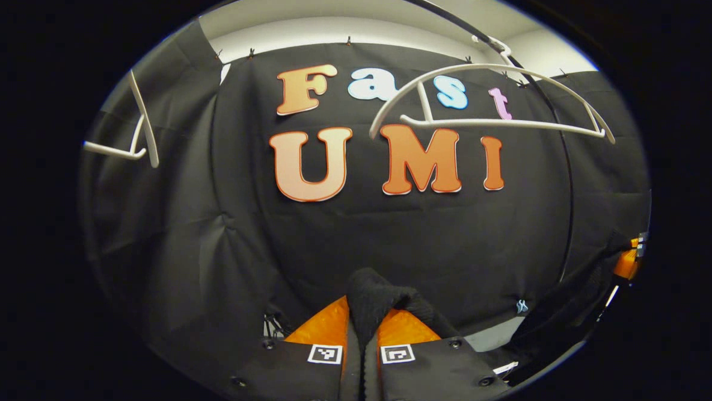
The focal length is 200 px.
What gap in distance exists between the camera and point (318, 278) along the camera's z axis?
74.8cm

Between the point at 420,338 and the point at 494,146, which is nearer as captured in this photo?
the point at 420,338

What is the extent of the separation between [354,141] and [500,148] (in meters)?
0.68

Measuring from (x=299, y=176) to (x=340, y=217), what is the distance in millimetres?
234

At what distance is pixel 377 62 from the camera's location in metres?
0.67

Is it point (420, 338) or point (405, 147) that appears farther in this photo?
point (405, 147)

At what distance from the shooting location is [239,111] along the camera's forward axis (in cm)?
65.8

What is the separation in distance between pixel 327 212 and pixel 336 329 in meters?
0.65

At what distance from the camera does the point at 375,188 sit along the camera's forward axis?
0.71 meters

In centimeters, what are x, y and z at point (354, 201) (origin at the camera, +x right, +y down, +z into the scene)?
(-0.6, 0.4, 71.4)

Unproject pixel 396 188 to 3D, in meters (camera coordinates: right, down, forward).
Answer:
(0.153, -0.053, 0.713)

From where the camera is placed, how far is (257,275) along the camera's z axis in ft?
2.37

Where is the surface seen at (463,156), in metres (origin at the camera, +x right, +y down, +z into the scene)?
(0.454, -0.213, 0.703)

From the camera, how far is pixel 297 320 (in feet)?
2.52

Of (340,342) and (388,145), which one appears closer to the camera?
(340,342)

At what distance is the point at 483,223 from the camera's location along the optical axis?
0.72 metres

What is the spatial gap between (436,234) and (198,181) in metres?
0.99

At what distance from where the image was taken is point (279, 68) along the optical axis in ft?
2.17

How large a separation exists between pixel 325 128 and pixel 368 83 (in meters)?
0.30

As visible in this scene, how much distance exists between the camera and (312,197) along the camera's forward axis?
713mm

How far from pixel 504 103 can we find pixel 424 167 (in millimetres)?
679
